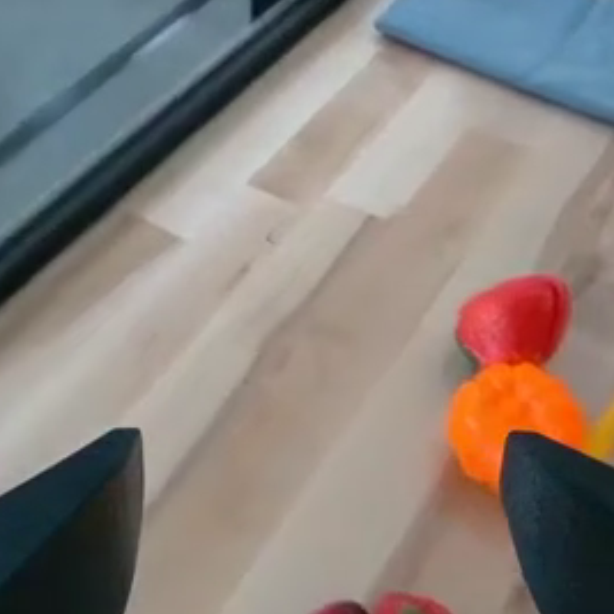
<question>If I'm looking through this camera, how far away is the red strawberry located at (513,316) in centimetres? No need to be exact. Digits only.</question>
<answer>31</answer>
<question>Verify: width of the red strawberry located at (513,316) > 10 centimeters? (Y/N)</question>
<answer>N.</answer>
